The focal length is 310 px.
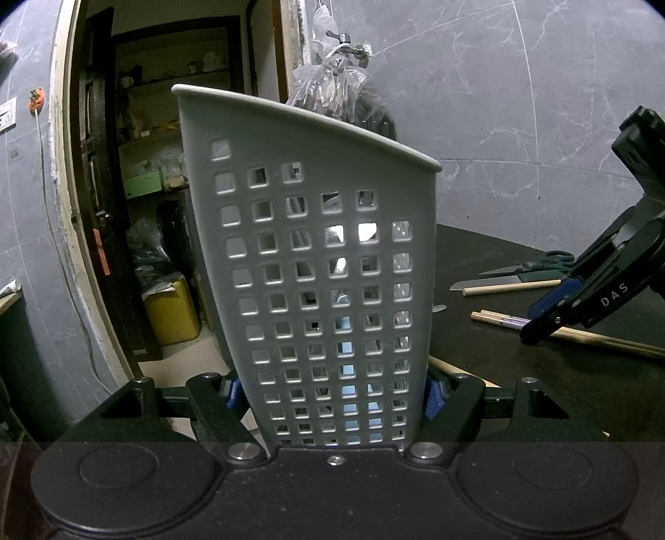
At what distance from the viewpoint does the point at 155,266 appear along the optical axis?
148.6 centimetres

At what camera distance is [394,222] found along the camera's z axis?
0.08 metres

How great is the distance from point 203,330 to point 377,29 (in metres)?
1.77

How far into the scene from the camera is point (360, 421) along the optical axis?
0.11 m

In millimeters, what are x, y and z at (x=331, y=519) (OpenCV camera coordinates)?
(0, 39, 42)

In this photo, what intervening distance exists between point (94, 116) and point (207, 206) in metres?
1.65

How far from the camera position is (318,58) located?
68.2 cm

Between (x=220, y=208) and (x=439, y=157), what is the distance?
2.025ft

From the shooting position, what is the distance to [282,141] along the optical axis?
0.231 feet

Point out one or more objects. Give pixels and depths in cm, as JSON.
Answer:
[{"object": "open doorway", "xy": [145, 207], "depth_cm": 160.6}, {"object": "grey marble wall", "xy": [519, 104], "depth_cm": 37.5}, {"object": "grey perforated utensil holder", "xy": [320, 270], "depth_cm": 8.5}]

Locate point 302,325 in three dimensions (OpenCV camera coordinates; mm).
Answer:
(-9, 11, 91)

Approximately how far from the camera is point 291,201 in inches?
3.04

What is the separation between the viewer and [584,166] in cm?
31.7

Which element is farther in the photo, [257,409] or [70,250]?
[70,250]

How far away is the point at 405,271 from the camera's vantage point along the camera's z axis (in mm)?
86

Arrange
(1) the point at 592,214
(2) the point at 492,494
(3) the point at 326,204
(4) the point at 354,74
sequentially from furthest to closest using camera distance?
(4) the point at 354,74
(1) the point at 592,214
(3) the point at 326,204
(2) the point at 492,494

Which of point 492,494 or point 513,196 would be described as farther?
point 513,196

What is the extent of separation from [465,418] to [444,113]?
0.62 m
